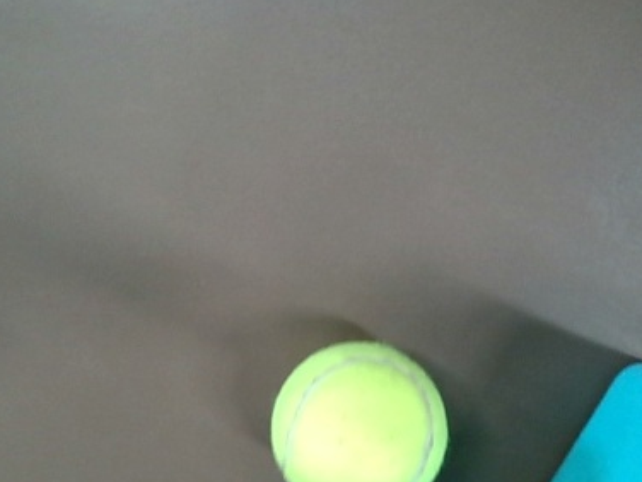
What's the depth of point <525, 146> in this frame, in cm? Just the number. 25.6
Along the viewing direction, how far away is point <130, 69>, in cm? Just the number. 25.6
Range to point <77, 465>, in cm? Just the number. 28.6
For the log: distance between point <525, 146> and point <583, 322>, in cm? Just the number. 7.7
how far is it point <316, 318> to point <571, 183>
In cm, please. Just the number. 11.4
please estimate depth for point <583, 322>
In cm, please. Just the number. 26.8
